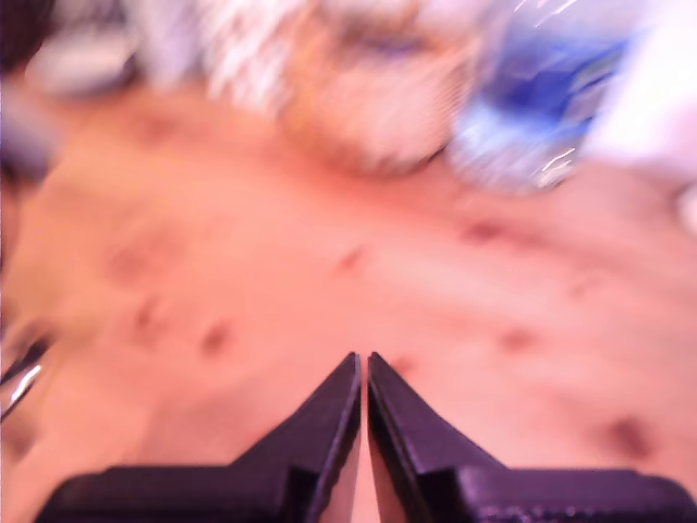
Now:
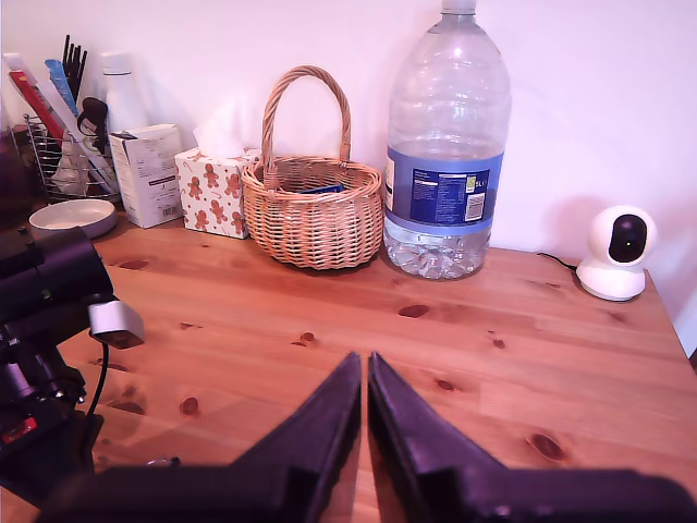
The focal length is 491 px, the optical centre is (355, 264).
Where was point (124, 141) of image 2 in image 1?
out of view
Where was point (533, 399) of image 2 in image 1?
[614, 372]
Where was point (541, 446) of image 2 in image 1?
[620, 437]
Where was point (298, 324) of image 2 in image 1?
[339, 242]
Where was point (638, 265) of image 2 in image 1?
out of view
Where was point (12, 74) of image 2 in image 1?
out of view
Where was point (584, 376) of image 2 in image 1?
[677, 346]
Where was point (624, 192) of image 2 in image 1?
out of view
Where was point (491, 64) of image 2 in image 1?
out of view
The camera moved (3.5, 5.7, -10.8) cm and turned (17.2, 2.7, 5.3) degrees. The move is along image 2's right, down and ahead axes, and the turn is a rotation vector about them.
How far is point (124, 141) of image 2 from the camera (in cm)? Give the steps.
Same point in image 1: out of view, so can't triangulate
Depth ≈ 75.1 cm
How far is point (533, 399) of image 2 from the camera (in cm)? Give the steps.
Same point in image 1: (614, 372)
Lens distortion: small
Without the rotation = (614, 372) rotated by (-17.2, -2.7, -5.3) degrees = (629, 510)
Disparity in y = 510 - 399 = 111 px
Pixels from centre = 510 - 264 = 246 px
Depth = (focal length · move down - pixels from centre · move ahead) / disparity = (491 · 5.7 - 246 · (-10.8)) / 111 = (2798.7 - (-2656.8)) / 111 = 5455.5 / 111 = 49.1 cm
